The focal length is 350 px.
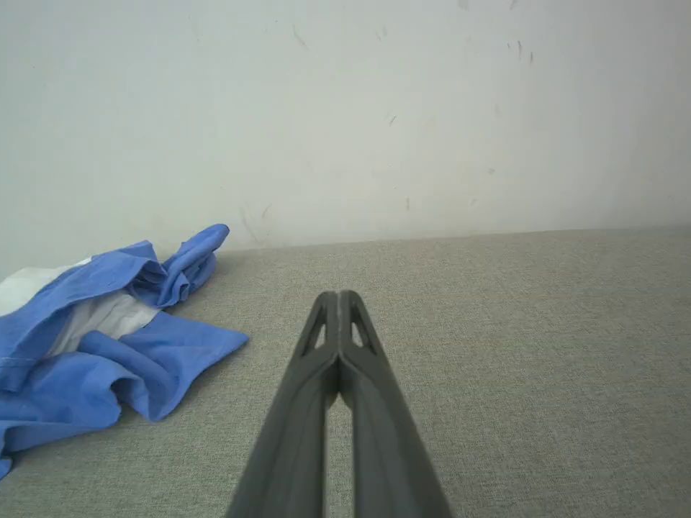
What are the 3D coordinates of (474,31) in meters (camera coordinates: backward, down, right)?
(-0.432, -0.284, 0.160)

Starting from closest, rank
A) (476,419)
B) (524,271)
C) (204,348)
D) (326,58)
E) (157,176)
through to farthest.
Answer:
(476,419) → (204,348) → (524,271) → (326,58) → (157,176)

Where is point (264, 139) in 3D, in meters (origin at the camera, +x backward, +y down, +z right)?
(-0.506, -0.169, -0.115)

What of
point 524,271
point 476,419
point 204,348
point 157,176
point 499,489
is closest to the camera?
point 499,489

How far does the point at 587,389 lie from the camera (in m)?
0.245

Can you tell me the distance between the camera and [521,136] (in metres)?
0.510

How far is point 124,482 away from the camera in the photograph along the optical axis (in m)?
0.216

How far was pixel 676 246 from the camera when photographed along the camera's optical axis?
1.357ft

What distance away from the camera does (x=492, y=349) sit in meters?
0.279

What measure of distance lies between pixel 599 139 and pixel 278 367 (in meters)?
0.553

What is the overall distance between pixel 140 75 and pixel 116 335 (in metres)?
0.344

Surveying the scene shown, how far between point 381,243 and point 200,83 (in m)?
0.315

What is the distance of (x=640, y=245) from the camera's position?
41.6 cm

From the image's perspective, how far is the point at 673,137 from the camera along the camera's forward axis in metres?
0.512

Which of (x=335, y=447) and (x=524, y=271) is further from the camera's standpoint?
(x=524, y=271)

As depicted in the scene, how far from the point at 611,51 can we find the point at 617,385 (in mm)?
442

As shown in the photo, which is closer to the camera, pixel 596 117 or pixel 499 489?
pixel 499 489

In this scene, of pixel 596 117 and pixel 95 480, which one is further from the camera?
pixel 596 117

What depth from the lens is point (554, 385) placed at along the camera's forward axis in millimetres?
249

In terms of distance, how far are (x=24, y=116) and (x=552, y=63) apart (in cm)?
71.7

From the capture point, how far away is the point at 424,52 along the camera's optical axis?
44.6 centimetres

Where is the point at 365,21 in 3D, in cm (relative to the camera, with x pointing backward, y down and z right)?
(-42.5, -28.9, 2.4)

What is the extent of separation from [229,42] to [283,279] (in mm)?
304
